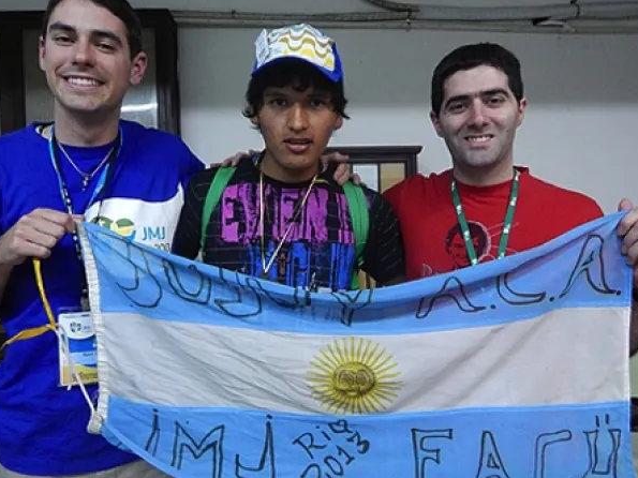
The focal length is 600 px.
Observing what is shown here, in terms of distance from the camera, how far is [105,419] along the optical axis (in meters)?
1.12

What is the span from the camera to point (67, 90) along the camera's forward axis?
1156 millimetres

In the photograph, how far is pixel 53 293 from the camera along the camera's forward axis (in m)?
1.16

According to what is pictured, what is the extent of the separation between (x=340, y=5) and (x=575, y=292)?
7.02ft

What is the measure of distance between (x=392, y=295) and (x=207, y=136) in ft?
6.46

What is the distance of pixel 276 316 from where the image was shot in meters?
1.17

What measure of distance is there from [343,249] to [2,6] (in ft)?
7.75

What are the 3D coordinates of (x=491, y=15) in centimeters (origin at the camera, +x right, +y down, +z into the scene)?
(84, -109, 292)

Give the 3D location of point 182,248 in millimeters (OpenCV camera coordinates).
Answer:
(-293, 20, 1286)

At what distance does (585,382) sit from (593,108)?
2.32 m

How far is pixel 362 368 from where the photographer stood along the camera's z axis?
1164 mm

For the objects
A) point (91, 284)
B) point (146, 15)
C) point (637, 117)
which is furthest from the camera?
point (637, 117)

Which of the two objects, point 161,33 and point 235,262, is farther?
point 161,33

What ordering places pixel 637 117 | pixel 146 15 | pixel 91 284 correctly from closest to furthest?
pixel 91 284, pixel 146 15, pixel 637 117

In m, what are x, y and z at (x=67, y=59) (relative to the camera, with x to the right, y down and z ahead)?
(-0.49, -0.35, 1.16)

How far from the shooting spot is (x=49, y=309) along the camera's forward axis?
1133 millimetres

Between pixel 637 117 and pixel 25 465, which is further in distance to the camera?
pixel 637 117

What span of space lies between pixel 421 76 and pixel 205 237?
2.02 meters

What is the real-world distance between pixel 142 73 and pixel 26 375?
674 mm

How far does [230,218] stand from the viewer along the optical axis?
1262 mm

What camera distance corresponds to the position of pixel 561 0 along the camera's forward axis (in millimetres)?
3030

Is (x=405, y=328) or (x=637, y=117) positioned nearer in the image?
(x=405, y=328)

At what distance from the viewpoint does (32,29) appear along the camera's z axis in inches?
106
